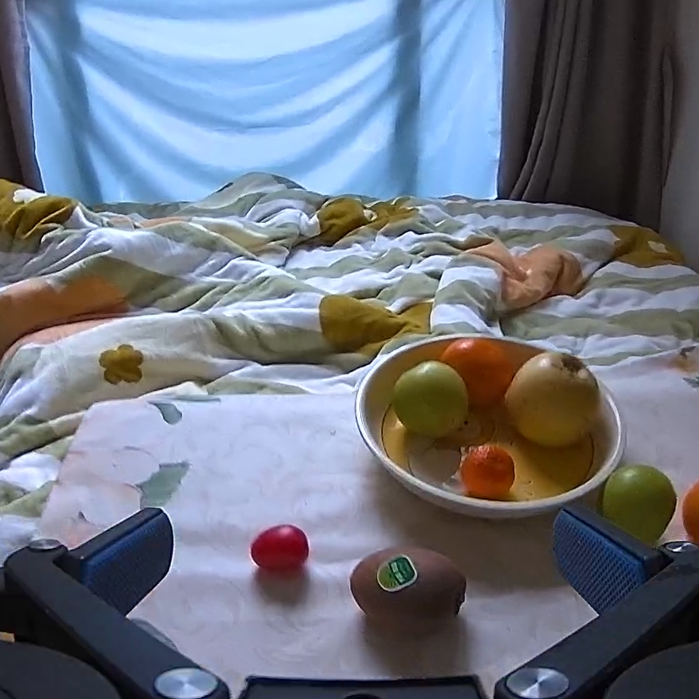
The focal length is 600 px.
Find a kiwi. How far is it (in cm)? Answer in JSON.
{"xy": [407, 589], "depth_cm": 29.5}
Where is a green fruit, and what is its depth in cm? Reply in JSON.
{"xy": [430, 398], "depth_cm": 41.7}
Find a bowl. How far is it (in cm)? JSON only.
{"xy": [376, 387], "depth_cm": 45.4}
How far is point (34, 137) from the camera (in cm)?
136.1
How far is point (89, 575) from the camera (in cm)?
10.1
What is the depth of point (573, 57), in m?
1.260
